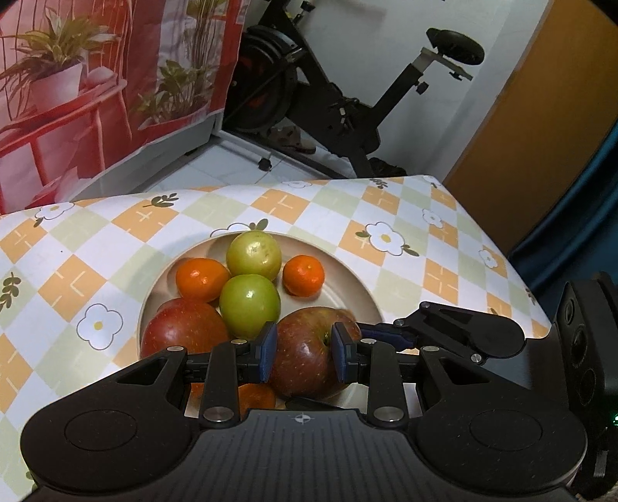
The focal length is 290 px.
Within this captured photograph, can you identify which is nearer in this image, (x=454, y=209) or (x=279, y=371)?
(x=279, y=371)

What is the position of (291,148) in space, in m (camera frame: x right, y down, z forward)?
(-0.055, -0.534, 1.296)

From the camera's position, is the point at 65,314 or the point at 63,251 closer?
the point at 65,314

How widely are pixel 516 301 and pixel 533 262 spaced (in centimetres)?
52.3

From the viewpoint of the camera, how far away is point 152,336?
144 millimetres

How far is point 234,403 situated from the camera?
6.3 cm

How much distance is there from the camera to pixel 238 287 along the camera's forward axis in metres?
0.200

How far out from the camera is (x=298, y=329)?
6.43 inches

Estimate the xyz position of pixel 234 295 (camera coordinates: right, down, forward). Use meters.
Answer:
(-0.048, 0.024, 0.196)

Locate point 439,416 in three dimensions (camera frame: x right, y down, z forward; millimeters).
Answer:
(32, 36, 54)

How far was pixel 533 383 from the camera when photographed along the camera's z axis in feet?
0.382

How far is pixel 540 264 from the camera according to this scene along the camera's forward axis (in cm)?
66.6

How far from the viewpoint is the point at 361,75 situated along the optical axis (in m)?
1.085

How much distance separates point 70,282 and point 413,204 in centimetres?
46.2

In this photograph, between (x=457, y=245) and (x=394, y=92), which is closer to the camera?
(x=457, y=245)

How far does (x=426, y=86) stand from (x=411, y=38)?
32.8 cm

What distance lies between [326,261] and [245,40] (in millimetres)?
1105

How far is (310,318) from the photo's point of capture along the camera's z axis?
0.561 feet

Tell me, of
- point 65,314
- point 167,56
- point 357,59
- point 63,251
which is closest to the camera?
point 65,314

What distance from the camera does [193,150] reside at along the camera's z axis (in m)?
1.123

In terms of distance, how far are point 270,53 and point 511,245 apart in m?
1.097

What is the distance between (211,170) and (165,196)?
0.879m

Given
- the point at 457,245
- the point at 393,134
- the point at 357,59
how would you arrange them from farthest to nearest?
the point at 393,134, the point at 357,59, the point at 457,245
